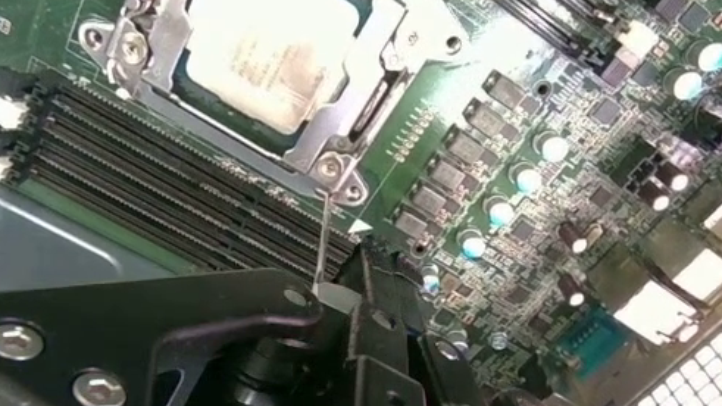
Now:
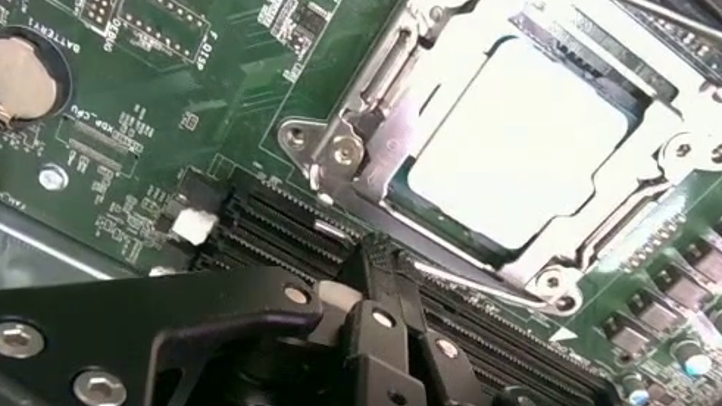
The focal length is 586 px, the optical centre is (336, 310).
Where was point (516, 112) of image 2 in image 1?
[264, 5]
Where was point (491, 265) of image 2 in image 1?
[276, 153]
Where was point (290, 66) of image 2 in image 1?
out of view
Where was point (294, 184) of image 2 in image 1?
[100, 83]
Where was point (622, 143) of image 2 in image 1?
[359, 31]
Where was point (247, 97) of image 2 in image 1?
[49, 3]
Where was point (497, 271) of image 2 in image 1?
[283, 159]
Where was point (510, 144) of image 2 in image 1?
[266, 35]
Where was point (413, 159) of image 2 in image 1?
[188, 51]
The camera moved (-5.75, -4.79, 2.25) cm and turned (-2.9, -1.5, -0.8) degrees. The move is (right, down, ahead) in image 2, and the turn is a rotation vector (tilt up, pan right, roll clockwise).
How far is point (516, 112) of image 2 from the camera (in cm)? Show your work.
In image 1: (264, 5)
Lens distortion: small
Corrected for the turn = (264, 5) rotated by (2.9, 1.5, 0.8) degrees = (282, -34)
Shift in x = 282 - 516 = -234 px
Pixels from centre = 282 - 336 = -54 px
Depth = (focal length * move right - pixels from centre * move ahead) / shift = (586 * (-5.75) - (-54) * 2.25) / (-234) = (-3369.5 - (-121.5)) / (-234) = -3248 / (-234) = 13.9 cm
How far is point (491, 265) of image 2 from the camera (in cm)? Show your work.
In image 1: (276, 153)
Lens distortion: small
Corrected for the turn = (276, 153) rotated by (2.9, 1.5, 0.8) degrees = (293, 120)
Shift in x = 293 - 491 = -198 px
Pixels from centre = 293 - 336 = -43 px
Depth = (focal length * move right - pixels from centre * move ahead) / shift = (586 * (-5.75) - (-43) * 2.25) / (-198) = (-3369.5 - (-96.75)) / (-198) = -3272.75 / (-198) = 16.5 cm
